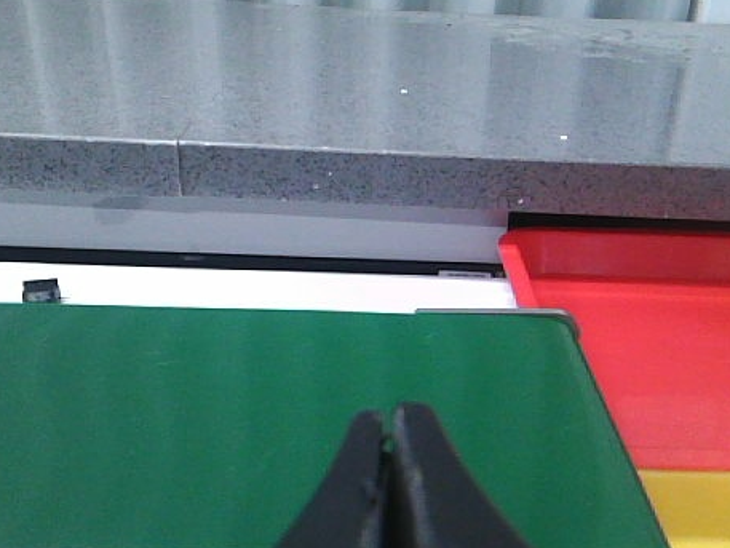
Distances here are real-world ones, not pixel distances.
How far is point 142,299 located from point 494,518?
0.472 meters

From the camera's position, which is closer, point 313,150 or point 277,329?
point 277,329

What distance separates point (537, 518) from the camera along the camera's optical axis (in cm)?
26.3

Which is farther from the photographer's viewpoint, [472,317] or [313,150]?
[313,150]

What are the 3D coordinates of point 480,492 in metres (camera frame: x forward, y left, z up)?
(0.089, -0.013, -0.024)

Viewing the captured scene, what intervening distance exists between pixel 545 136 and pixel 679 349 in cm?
17.3

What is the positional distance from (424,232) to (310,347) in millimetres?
227

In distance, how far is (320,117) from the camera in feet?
1.894

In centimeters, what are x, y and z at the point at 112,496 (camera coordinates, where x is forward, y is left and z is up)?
(26.9, 8.4, -7.4)

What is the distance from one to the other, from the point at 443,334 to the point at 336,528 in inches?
11.19

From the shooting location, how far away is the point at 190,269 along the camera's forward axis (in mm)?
565

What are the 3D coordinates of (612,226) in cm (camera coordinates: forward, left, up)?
(54.4, -17.3, 3.3)

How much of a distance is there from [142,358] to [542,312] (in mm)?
187

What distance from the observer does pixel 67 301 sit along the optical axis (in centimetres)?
52.1

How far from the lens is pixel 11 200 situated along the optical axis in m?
0.556

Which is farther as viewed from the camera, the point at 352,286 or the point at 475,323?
the point at 352,286

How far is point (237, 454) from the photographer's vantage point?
0.947 feet

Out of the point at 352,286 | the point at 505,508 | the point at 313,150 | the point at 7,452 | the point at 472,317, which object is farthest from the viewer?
the point at 352,286

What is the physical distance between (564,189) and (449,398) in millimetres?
245

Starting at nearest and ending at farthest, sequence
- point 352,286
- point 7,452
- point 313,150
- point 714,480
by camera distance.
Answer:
1. point 7,452
2. point 714,480
3. point 313,150
4. point 352,286

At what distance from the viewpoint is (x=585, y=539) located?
10.03 inches

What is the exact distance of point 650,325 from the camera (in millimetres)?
508

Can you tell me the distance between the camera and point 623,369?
461mm
